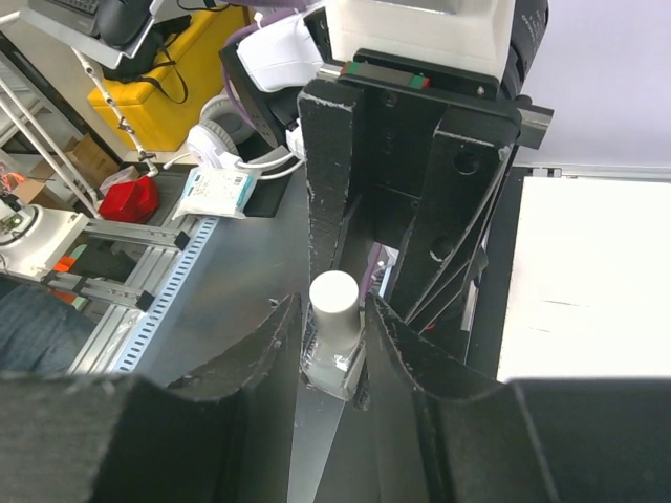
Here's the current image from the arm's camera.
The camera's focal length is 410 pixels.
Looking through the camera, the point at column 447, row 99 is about 13 centimetres away.
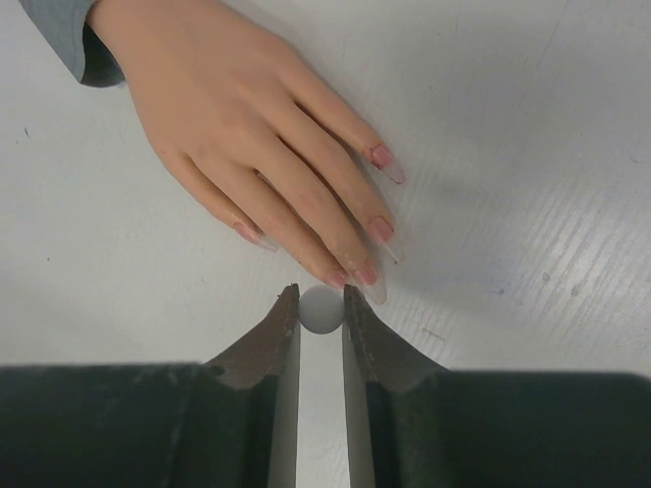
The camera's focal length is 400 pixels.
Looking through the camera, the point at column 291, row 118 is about 17 centimetres away.
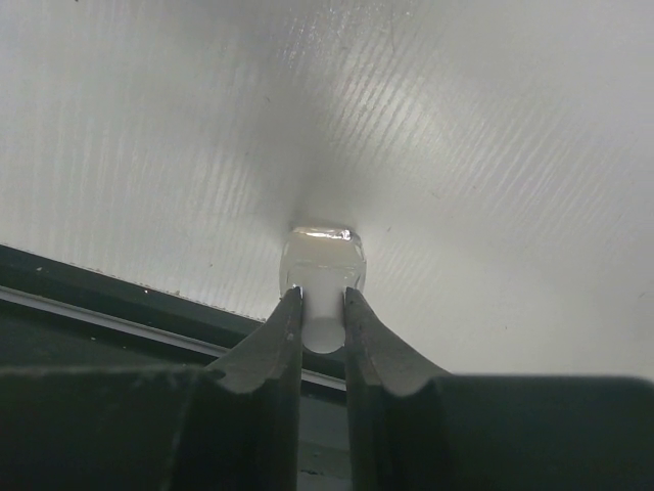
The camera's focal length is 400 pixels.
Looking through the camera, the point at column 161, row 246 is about 18 centimetres away.
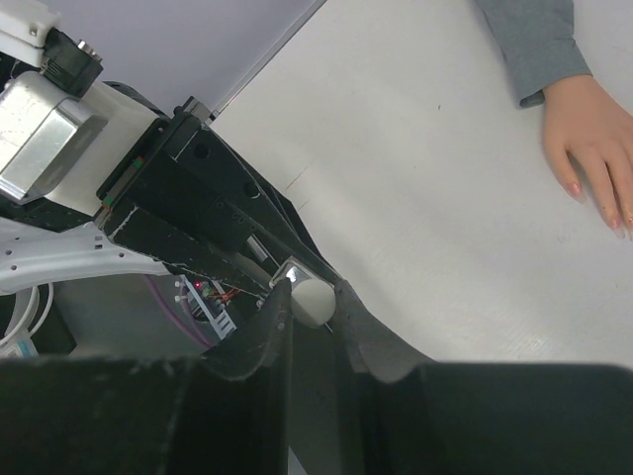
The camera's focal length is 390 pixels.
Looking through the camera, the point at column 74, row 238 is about 41 centimetres away.
